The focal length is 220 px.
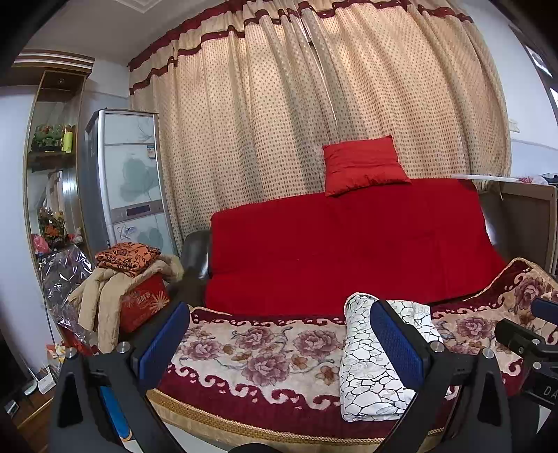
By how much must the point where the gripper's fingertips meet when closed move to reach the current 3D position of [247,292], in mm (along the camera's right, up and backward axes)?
(-139, -204, -804)

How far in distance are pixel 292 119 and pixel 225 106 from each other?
17.79 inches

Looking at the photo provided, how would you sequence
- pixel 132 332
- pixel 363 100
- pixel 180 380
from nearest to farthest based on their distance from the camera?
pixel 180 380 < pixel 132 332 < pixel 363 100

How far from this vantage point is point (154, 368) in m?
0.068

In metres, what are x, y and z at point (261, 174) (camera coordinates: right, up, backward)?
(-0.103, 0.386, -1.227)

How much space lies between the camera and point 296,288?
0.867 m

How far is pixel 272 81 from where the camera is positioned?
104.1cm

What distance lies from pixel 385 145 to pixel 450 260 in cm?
70.1

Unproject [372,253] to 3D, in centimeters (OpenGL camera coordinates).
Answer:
(38.7, -5.6, -81.2)

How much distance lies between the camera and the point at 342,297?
783 millimetres

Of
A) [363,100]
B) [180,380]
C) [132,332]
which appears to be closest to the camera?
[180,380]

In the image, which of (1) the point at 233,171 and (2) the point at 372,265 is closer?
(2) the point at 372,265

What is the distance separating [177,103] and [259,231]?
116.7 centimetres

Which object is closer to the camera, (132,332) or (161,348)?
(161,348)

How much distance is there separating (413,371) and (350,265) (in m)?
0.805

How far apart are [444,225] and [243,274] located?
0.948 meters

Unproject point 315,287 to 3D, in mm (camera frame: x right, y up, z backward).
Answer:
(151, -193, -839)

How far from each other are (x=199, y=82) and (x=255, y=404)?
1.748 m

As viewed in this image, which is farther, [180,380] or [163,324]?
[180,380]

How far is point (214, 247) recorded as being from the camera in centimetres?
112.1

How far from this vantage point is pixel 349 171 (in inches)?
37.47

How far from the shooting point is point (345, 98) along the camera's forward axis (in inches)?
40.01

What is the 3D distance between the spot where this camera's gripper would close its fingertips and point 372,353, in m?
0.404

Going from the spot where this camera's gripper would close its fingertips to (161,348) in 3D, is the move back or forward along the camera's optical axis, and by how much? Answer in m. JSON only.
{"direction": "back", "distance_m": 0.053}

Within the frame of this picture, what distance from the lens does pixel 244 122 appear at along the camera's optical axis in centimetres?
115.6

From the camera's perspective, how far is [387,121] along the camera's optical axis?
971mm

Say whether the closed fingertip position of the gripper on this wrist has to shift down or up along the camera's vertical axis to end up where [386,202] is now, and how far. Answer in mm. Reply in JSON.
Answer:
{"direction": "up", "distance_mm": 195}
